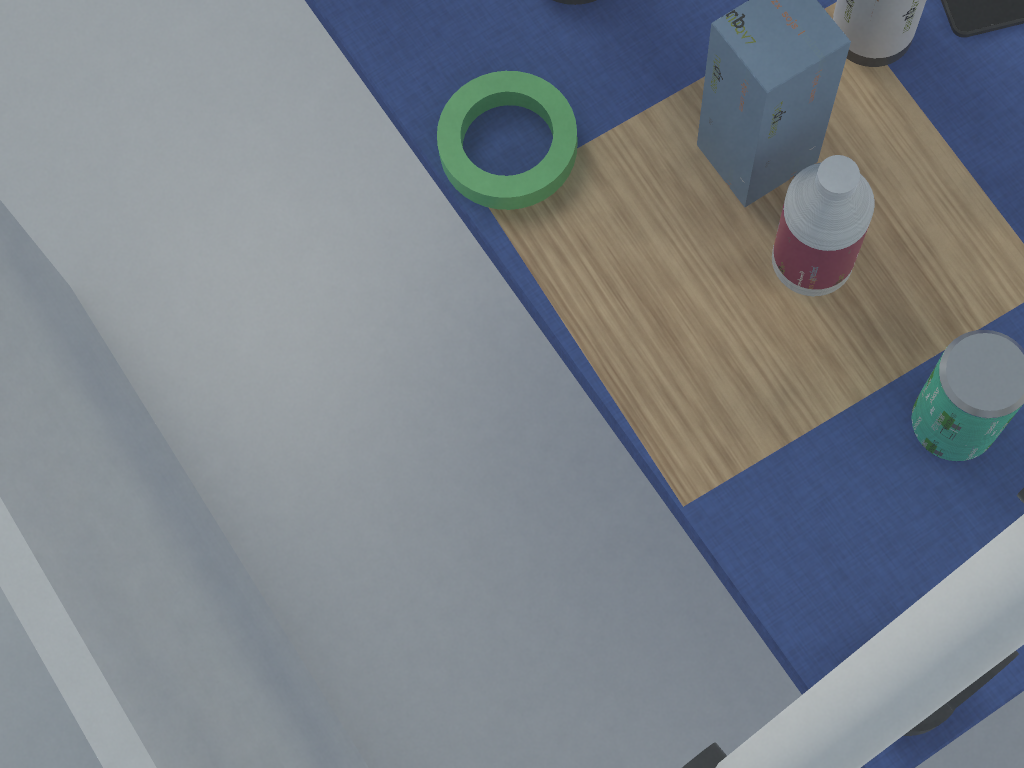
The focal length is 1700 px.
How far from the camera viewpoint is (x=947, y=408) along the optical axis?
1.22m

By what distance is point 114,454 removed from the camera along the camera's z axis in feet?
4.77

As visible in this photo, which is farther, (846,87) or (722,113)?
(846,87)

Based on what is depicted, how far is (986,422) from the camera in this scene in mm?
1206

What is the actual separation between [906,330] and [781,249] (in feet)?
0.40

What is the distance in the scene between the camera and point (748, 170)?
52.05 inches

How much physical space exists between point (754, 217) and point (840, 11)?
181 millimetres

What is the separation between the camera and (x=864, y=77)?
55.64 inches

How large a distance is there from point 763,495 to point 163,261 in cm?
123.8

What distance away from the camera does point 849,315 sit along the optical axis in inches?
53.11

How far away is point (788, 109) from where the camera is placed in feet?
4.09

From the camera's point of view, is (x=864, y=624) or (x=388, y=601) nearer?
(x=864, y=624)

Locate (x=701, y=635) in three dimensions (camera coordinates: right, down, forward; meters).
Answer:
(0.237, 0.314, 2.123)

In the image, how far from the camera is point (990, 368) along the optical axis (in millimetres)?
1203

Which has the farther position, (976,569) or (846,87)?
(846,87)

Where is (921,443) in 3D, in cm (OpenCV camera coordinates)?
(31.5, 4.6, 130.8)

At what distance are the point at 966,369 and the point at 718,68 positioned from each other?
0.28 m
